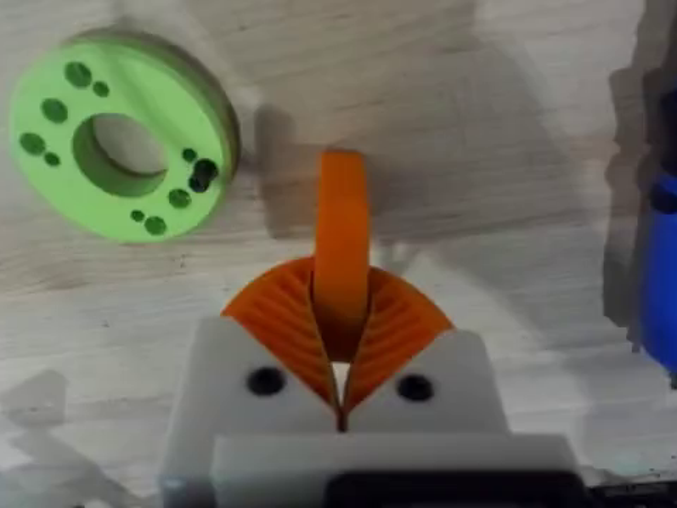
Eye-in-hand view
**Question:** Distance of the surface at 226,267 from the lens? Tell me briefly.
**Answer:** Around 0.268 meters.

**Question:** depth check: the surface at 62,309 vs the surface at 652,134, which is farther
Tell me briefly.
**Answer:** The surface at 62,309 sits farther back.

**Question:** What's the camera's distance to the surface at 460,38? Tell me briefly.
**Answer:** Its depth is about 0.203 meters.

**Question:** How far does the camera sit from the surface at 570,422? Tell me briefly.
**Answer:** It's about 0.349 meters away.

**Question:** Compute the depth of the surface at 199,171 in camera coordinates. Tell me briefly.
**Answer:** 0.206 meters, roughly.

